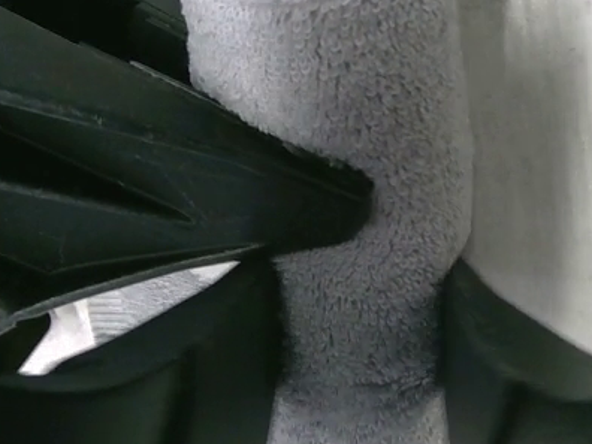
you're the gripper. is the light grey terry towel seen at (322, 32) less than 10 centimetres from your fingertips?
yep
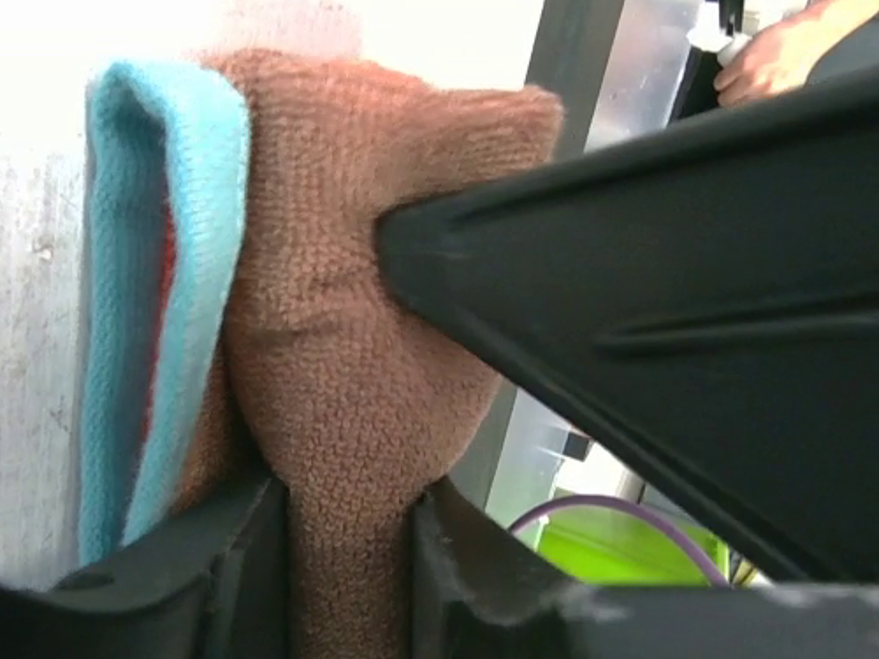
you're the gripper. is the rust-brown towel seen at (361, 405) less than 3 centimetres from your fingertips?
nope
